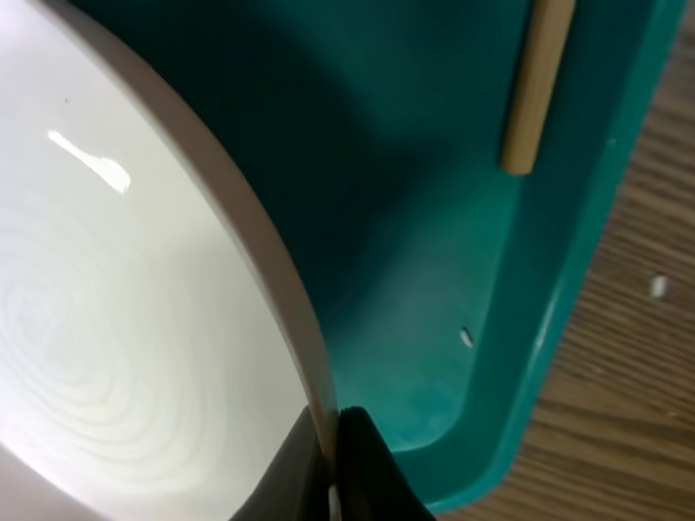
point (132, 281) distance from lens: 4.4 inches
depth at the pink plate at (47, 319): 5.1 inches
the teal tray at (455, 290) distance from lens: 5.2 inches
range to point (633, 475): 6.0 inches
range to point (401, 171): 4.7 inches
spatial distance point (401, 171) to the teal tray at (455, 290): 1.5 inches
